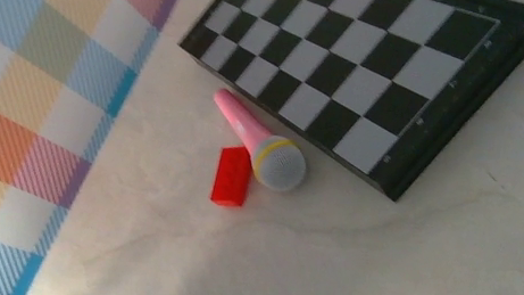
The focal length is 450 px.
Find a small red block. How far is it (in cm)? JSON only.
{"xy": [231, 177], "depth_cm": 48.5}
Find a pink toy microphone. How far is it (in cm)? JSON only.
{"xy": [257, 142], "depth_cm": 45.8}
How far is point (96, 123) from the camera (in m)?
0.751
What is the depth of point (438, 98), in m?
0.361
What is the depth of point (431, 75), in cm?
37.3
